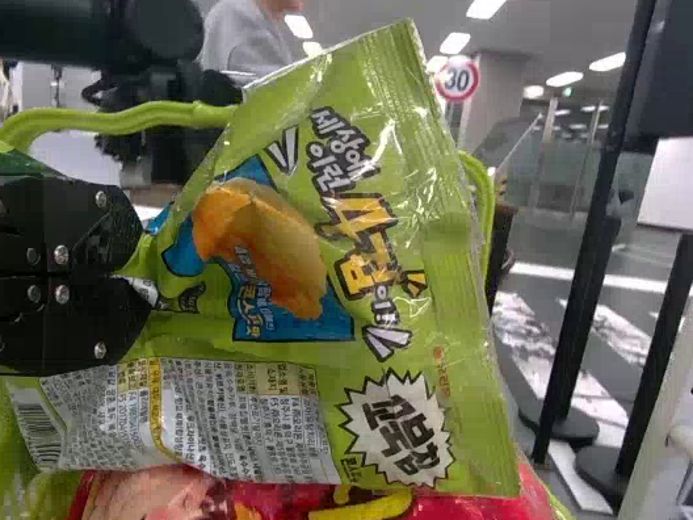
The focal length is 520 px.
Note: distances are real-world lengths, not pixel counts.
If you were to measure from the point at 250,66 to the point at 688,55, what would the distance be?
1.194 m

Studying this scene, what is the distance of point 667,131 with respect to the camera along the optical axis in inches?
59.92

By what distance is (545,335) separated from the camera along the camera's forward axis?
3.298 metres

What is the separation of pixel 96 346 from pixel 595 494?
6.506 ft

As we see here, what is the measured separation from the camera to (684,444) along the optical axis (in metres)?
0.239

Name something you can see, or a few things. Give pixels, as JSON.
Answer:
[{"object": "green snack bag", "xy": [424, 261]}]

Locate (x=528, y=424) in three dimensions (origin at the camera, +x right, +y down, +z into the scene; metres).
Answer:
(0.748, 0.683, 2.144)

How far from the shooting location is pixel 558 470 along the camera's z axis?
1.849 m

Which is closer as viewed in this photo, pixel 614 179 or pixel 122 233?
pixel 122 233

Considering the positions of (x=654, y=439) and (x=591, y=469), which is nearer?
(x=654, y=439)

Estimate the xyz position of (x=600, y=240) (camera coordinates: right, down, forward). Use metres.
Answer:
(0.848, -0.063, 1.762)

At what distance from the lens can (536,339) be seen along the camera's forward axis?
3.227m

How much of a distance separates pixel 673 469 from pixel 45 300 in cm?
27.7

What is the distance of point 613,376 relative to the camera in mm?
2729

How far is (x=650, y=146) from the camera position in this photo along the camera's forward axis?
5.184 feet

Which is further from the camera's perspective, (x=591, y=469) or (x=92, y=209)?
(x=591, y=469)

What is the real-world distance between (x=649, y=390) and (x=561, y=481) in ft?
1.403

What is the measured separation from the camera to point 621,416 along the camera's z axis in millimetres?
2294
